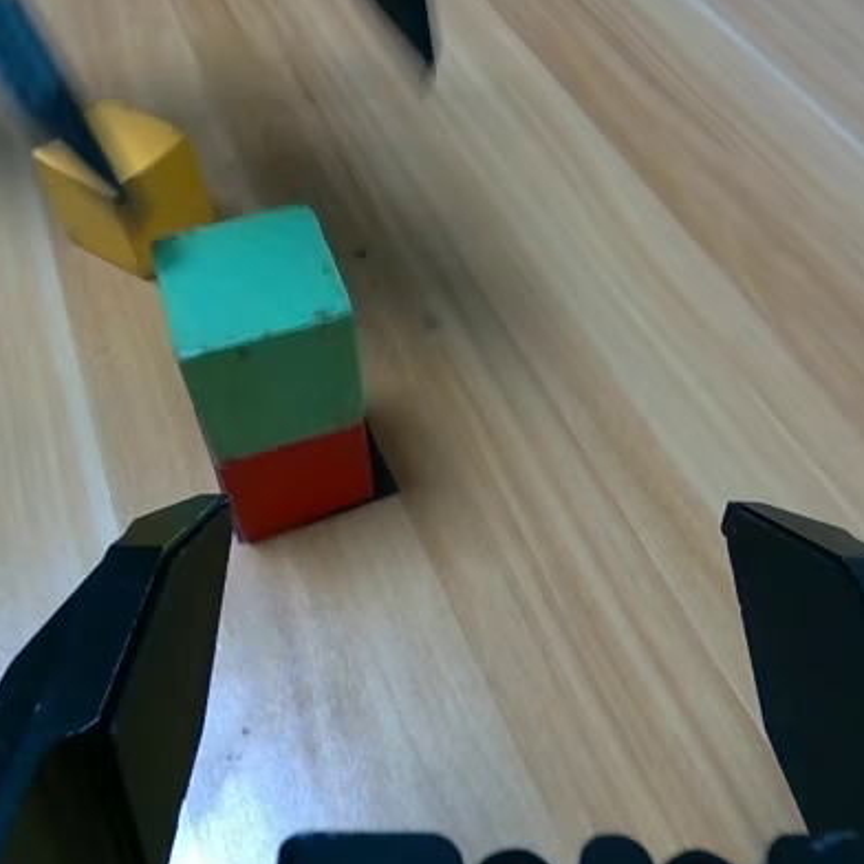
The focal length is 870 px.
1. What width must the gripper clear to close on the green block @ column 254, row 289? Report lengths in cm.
3.9 centimeters
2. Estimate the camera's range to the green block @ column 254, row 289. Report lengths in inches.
7.9 inches
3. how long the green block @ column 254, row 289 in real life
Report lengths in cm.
5.6 centimeters
